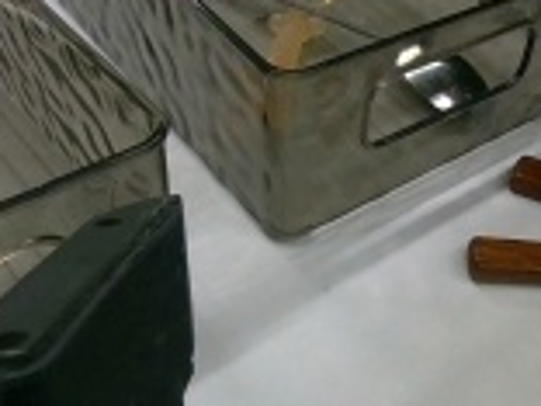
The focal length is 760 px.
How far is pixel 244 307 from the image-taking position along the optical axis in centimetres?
26.0

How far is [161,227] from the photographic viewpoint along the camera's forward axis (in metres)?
0.092

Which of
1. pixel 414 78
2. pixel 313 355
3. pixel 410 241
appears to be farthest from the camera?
pixel 414 78

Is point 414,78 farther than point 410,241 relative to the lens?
Yes

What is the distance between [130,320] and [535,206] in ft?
0.787

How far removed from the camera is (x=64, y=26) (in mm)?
244

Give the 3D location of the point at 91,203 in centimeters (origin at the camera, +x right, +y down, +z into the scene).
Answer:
(-4.4, 0.0, 20.3)

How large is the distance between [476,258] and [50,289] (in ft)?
0.669

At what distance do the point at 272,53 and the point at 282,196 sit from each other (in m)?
0.116

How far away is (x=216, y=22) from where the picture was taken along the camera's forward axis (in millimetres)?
244

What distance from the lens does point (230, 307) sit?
26.0cm

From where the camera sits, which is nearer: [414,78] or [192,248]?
[192,248]

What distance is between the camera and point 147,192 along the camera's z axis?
213 millimetres

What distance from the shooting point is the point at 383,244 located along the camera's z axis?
0.913 ft

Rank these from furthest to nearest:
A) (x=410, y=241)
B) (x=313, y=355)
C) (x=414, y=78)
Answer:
(x=414, y=78)
(x=410, y=241)
(x=313, y=355)

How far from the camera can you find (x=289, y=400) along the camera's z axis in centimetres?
23.5

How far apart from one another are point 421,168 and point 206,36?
0.099 meters

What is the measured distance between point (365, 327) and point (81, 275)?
18.2cm

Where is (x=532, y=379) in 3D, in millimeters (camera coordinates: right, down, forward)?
(85, 58, 236)

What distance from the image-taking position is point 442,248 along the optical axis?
0.908 feet

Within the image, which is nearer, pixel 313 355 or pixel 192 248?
pixel 313 355

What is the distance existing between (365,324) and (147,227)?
17.3cm

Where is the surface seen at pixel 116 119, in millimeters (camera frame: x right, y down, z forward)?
(-44, -25, 236)
